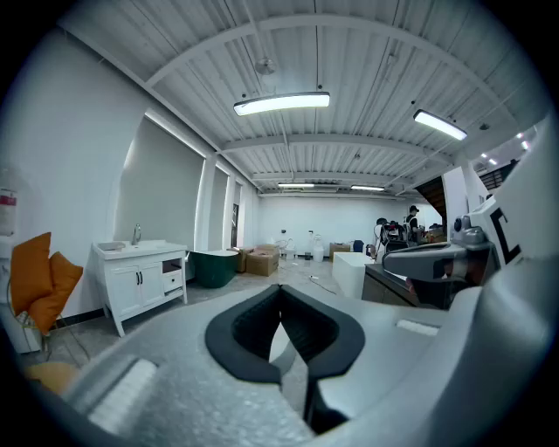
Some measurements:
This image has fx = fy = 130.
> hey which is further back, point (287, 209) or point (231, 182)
Point (287, 209).
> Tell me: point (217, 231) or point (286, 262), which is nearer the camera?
Point (217, 231).
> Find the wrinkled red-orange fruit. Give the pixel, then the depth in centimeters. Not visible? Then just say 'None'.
None
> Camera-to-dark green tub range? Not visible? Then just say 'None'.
About 184 cm.
